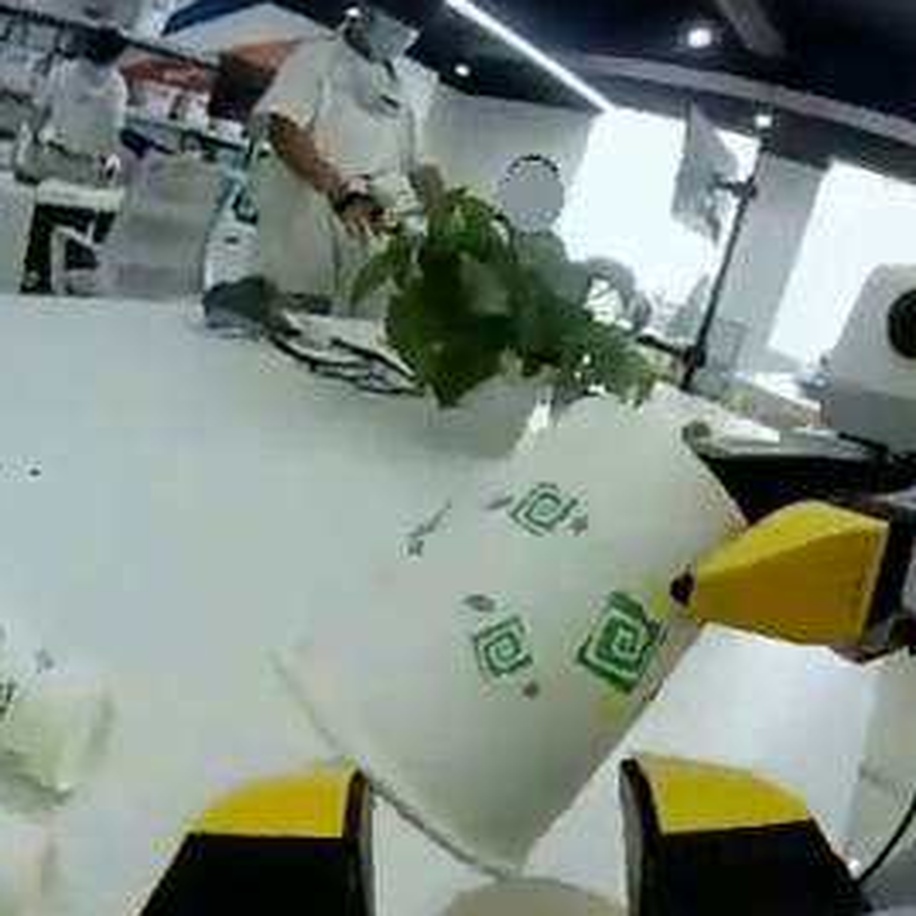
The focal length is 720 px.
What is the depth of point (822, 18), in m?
3.568
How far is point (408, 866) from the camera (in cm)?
28.4
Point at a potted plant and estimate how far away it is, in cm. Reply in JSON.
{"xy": [504, 322], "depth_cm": 83.9}
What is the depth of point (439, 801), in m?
0.116
